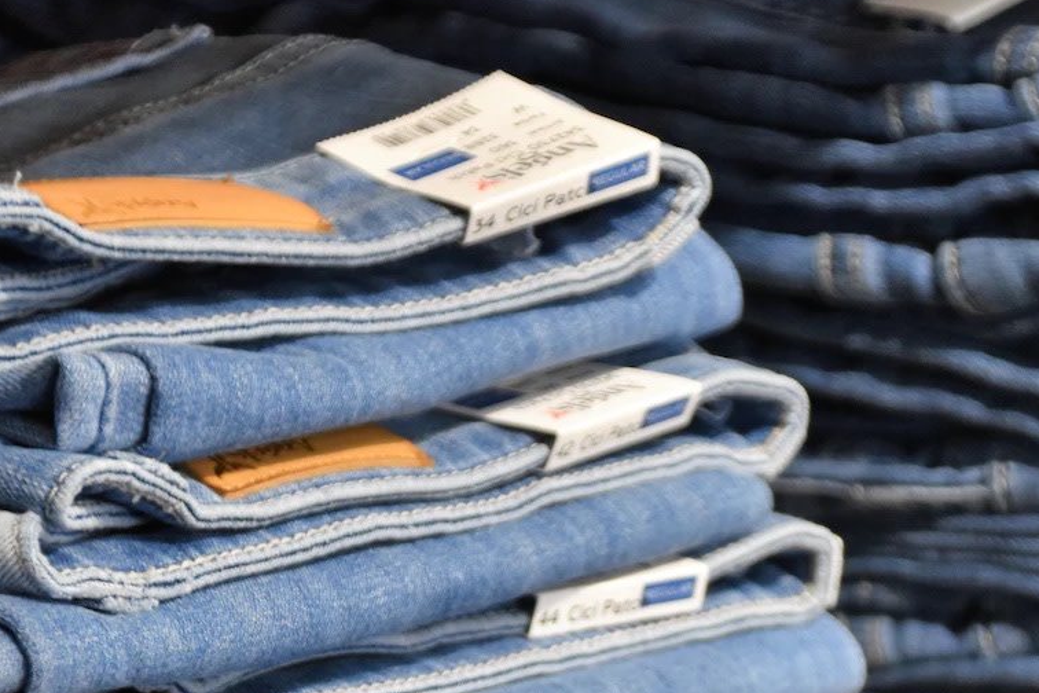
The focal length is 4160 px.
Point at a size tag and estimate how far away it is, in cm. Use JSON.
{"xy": [503, 156], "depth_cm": 100.2}
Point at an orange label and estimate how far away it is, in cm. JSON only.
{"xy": [173, 204], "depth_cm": 93.4}
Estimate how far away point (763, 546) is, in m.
1.05
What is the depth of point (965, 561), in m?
1.15
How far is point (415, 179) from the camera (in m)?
0.99
